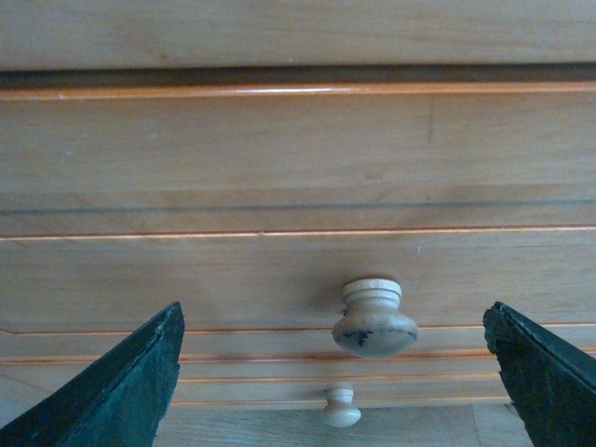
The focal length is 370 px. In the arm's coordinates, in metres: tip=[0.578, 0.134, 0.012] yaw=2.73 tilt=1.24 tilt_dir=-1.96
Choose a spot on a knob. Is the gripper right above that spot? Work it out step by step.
Knob: pixel (373, 330)
Going straight down, the gripper lands at: (327, 326)
Gap right in the image ≈ 0.013 m
Gap up in the image ≈ -0.004 m
Image right, in the arm's axes = (cos(yaw), sin(yaw)) = (cos(2.73), sin(2.73)) = (-0.916, 0.400)
Image up, in the arm's axes = (-sin(yaw), cos(yaw)) = (-0.400, -0.916)
Move = gap right × image right + gap up × image up = 0.013 × (-0.916, 0.400) + (-0.004) × (-0.400, -0.916) = (-0.010, 0.009) m
Target = tip + move = (0.578, 0.134) + (-0.010, 0.009) = (0.568, 0.143) m
Length of the move = √((-0.010)² + 0.009²) = 0.013 m
Lined up (within 0.02 m)? 0.013 < 0.02, so yes
